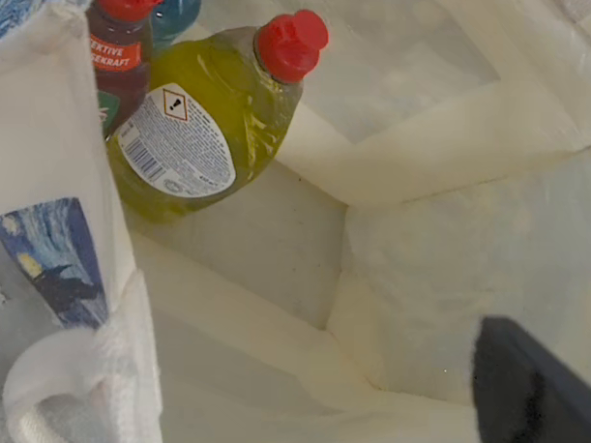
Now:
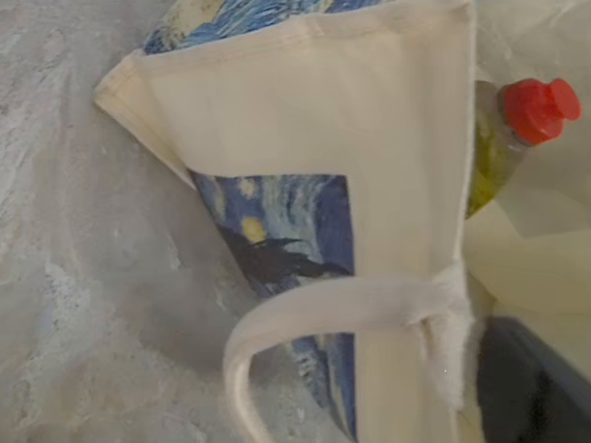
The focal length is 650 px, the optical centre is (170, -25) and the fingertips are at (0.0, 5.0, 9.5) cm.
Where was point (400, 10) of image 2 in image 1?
[30, 33]
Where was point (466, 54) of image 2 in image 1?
[93, 72]
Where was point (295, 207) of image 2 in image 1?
[55, 235]
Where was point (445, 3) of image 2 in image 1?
[55, 22]
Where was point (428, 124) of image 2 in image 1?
[90, 143]
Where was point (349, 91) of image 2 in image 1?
[42, 116]
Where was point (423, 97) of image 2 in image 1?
[80, 116]
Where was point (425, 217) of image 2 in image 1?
[107, 245]
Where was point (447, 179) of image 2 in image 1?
[108, 204]
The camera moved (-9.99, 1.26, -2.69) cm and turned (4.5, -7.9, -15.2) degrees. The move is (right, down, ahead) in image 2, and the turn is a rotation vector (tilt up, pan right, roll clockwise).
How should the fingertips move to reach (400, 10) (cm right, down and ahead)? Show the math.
Match in image 1: (30, 33)
Lens distortion: small
Corrected for the turn = (30, 33) rotated by (-4.5, 7.9, 15.2) degrees = (103, 56)
Parallax in x = 103 − 400 = -297 px
Pixels from centre = 103 − 170 = -67 px
Depth = (focal length × move right − pixels from centre × move ahead) / parallax = (650 × (-9.99) − (-67) × (-2.69)) / (-297) = (-6493.5 − 180.23) / (-297) = -6673.73 / (-297) = 22.5 cm
Right of the camera = (x − centre x) × depth / focal length = (400 − 170) × 22.5 / 650 = 8.0 cm
Down from the camera = (y − centre y) × depth / focal length = (10 − (-25)) × 22.5 / 650 = 1.2 cm
From the fingertips = (right, down, depth) − fingertips = (8.0, 1.2, 22.5) − (0.0, 5.0, 9.5) = (8.0, -3.8, 13.0) cm
If I closed now, would that point be between the fingertips? no
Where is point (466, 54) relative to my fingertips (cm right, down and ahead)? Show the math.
Match in image 1: (93, 72)
Lens distortion: small
Corrected for the turn = (93, 72) rotated by (-4.5, 7.9, 15.2) degrees = (152, 111)
Parallax in x = 152 − 466 = -314 px
Pixels from centre = 152 − 170 = -18 px
Depth = (focal length × move right − pixels from centre × move ahead) / parallax = (650 × (-9.99) − (-18) × (-2.69)) / (-314) = (-6493.5 − 48.42) / (-314) = -6541.92 / (-314) = 20.8 cm
Right of the camera = (x − centre x) × depth / focal length = (466 − 170) × 20.8 / 650 = 9.5 cm
Down from the camera = (y − centre y) × depth / focal length = (54 − (-25)) × 20.8 / 650 = 2.5 cm
From the fingertips = (right, down, depth) − fingertips = (9.5, 2.5, 20.8) − (0.0, 5.0, 9.5) = (9.5, -2.5, 11.3) cm
If I closed now, would that point be between the fingertips? no
